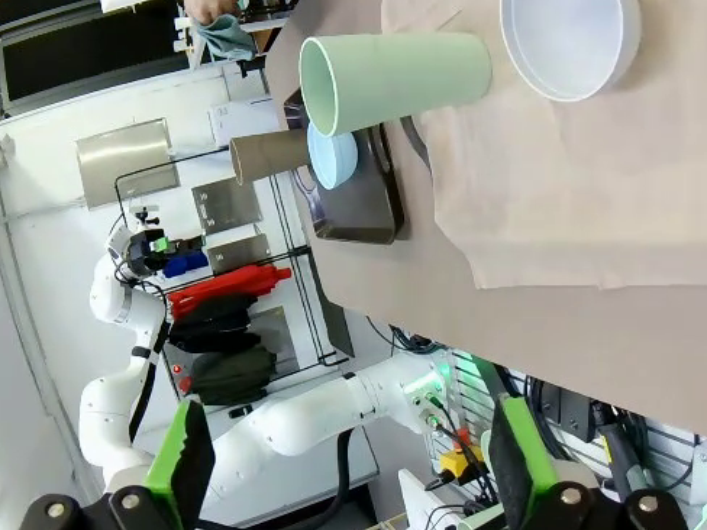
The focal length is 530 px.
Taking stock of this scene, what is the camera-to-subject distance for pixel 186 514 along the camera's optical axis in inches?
4.13

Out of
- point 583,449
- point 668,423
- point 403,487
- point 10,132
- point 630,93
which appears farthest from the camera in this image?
point 10,132

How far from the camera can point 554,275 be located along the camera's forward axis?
1.519 ft

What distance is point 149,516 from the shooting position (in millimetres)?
90

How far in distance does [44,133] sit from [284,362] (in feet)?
9.35

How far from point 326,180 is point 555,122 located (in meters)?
0.46

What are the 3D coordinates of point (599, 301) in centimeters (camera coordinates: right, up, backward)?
(21.0, -3.1, -41.7)

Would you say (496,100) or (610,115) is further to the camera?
(496,100)

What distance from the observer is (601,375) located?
1.418 ft

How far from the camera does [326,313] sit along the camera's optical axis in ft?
15.05

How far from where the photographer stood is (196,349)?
4.31m

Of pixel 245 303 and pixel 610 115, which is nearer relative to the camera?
pixel 610 115

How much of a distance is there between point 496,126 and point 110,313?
3.160 ft

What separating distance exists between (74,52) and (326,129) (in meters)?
4.09

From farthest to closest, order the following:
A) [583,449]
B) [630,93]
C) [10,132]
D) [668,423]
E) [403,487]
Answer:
[10,132], [403,487], [583,449], [668,423], [630,93]

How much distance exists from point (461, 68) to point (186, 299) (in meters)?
3.92

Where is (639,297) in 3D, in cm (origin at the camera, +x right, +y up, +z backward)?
(22.5, -2.5, -37.2)

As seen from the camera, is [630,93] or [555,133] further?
[555,133]

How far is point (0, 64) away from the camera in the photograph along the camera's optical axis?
10.929 ft

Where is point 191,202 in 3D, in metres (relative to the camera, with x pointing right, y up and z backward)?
(-1.284, 0.504, -4.040)

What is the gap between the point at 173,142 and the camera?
12.893ft

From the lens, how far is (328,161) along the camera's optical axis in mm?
785

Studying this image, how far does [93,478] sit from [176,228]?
7.917 ft
